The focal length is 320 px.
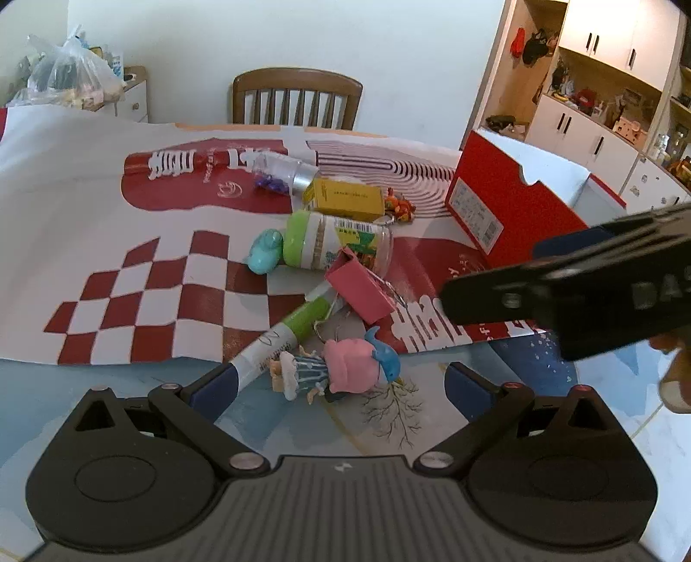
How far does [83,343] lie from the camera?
0.556 feet

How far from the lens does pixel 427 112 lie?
114.6 cm

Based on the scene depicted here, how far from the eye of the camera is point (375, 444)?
6.78 inches

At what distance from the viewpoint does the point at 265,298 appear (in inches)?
9.21

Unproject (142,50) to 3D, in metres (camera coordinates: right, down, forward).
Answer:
(-0.678, -0.804, 0.713)

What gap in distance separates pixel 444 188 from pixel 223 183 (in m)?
0.291

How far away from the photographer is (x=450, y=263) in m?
0.301

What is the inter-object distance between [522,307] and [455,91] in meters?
1.347

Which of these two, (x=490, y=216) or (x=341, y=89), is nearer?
(x=490, y=216)

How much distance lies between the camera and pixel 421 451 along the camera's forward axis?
172 millimetres

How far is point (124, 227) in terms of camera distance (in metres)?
0.260

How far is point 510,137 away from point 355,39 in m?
2.076

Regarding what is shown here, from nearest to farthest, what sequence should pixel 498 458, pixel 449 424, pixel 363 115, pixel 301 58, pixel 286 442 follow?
pixel 498 458 < pixel 286 442 < pixel 449 424 < pixel 301 58 < pixel 363 115

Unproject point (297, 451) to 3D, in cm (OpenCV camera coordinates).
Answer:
(-2.5, 9.0, 16.1)

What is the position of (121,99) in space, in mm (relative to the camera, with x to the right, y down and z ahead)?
(-554, -471, 564)

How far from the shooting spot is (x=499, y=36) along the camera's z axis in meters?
1.983

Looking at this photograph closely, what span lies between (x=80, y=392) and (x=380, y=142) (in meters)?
0.542

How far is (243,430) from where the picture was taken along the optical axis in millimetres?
163

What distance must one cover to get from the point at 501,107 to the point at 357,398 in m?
3.294

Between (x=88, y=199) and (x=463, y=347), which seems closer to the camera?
(x=463, y=347)

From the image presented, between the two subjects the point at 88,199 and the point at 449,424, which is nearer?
the point at 449,424

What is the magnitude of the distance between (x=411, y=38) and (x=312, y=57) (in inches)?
14.61

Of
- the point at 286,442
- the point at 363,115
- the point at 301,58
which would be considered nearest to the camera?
the point at 286,442
